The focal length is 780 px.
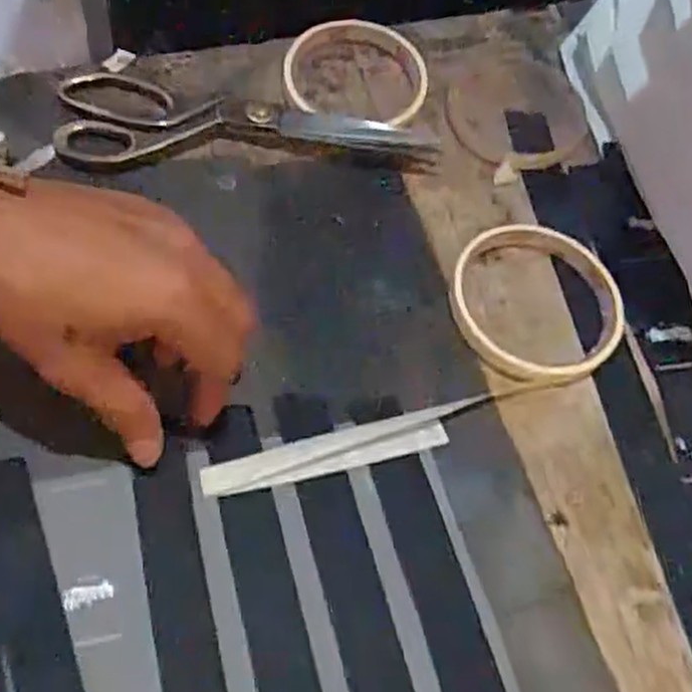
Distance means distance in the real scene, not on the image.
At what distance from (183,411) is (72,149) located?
189mm

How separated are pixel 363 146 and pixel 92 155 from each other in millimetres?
160

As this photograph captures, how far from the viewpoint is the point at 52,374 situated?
0.303 m

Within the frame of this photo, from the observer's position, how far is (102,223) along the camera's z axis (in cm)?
29.0

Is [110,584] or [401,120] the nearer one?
[110,584]

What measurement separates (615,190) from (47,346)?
1.091 feet

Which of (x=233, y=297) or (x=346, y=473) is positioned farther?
(x=346, y=473)

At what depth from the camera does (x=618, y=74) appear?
48.7 centimetres

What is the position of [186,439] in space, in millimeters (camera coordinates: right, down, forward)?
(-73, 41, 357)

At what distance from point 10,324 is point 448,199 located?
10.54 inches

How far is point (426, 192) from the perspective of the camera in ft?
1.507

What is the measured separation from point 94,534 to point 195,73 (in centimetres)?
28.1

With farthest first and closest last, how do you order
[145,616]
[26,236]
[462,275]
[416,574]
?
[462,275] > [416,574] > [145,616] > [26,236]

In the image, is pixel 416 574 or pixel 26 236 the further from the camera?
pixel 416 574

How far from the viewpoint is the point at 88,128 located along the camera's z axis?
1.409 feet

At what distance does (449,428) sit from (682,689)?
134 mm

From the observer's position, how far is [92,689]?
0.316 metres

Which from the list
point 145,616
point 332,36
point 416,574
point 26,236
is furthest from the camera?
point 332,36

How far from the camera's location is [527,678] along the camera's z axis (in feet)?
1.184

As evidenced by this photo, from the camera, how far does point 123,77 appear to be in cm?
44.8

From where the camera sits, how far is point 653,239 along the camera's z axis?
1.494 feet

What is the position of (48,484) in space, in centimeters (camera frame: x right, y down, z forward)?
(-13.3, 6.1, 34.6)

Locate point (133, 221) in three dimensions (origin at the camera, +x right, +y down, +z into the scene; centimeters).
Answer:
(-8.4, -4.9, 29.6)
